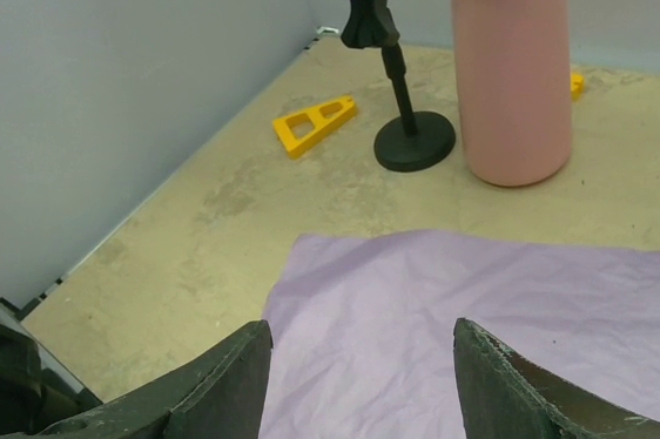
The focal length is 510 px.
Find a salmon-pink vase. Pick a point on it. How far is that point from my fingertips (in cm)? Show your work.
Where the fingertips would meet: at (356, 360), depth ~ 14.8 cm
Salmon-pink vase: at (510, 13), depth ~ 43.9 cm
Ahead = object depth - fingertip depth = 43.9 - 14.8 = 29.1 cm
Right of the fingertips ~ 13.0 cm
Down from the fingertips ~ -24.9 cm
Distance = sqrt(ahead**2 + right**2 + down**2) = sqrt(29.1**2 + 13.0**2 + (-24.9)**2) = 40.4 cm
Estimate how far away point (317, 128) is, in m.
0.749
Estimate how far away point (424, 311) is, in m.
0.520
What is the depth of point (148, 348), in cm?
60.1
